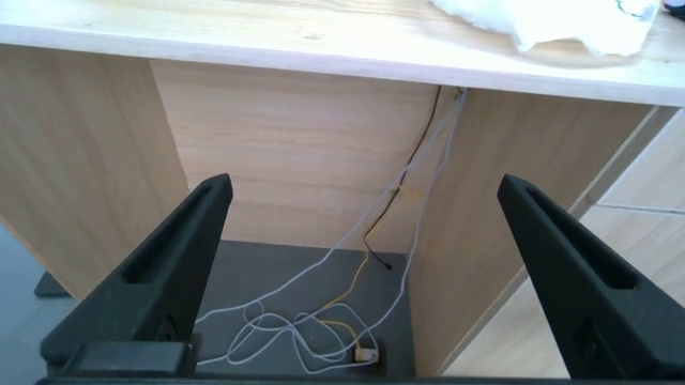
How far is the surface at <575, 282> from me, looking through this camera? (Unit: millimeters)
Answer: 91mm.
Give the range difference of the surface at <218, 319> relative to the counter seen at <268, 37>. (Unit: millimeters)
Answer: The gap is 812mm.
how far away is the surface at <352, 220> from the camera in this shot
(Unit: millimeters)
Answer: The depth is 1190mm.
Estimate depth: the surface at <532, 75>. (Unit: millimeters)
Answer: Roughly 287mm.
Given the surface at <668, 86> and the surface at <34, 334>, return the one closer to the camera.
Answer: The surface at <668, 86>, it seems.
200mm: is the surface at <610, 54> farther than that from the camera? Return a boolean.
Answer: True
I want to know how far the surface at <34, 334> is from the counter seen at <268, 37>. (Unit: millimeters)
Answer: 1246mm
